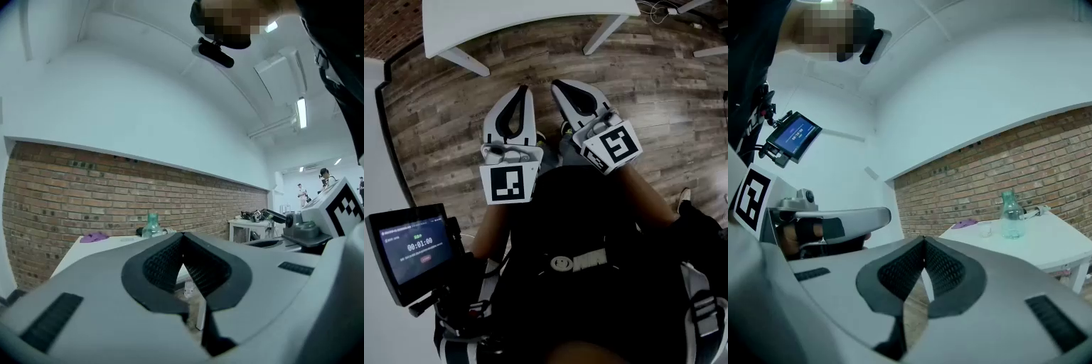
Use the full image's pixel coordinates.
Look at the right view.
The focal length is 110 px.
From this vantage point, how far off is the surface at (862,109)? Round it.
172 centimeters
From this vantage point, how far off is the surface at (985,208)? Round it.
76 centimeters
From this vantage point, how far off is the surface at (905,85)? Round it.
134 centimeters
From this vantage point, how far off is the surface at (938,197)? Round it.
110 centimeters
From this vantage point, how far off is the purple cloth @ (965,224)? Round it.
80 centimeters
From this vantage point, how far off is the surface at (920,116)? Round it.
110 centimeters
